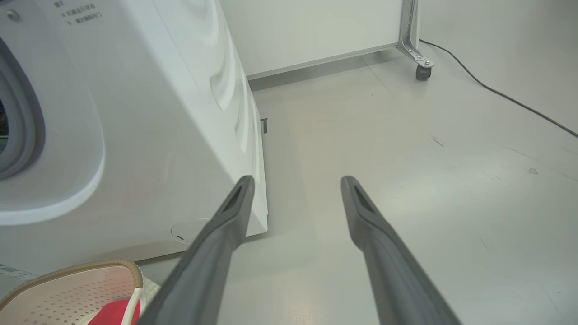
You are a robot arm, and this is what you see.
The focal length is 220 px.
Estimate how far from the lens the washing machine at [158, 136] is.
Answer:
24.5 cm.
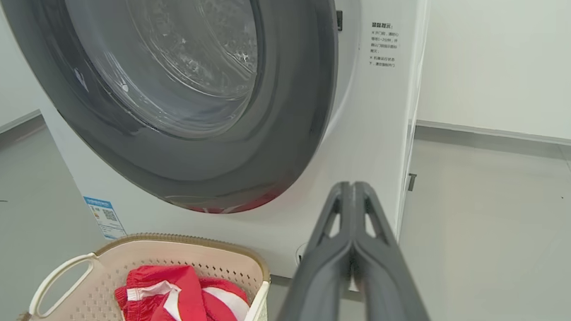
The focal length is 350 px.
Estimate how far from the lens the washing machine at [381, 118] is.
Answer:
39.4 cm.
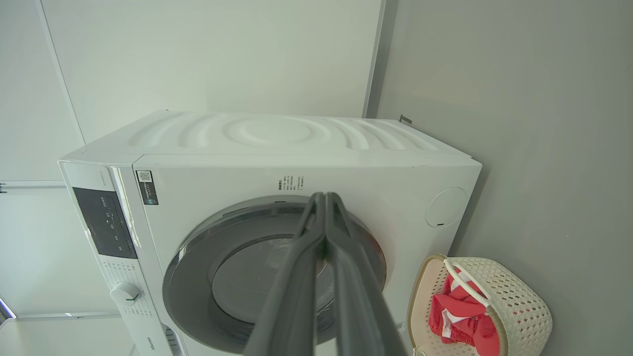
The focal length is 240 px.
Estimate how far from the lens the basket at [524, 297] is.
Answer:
38.9 cm.
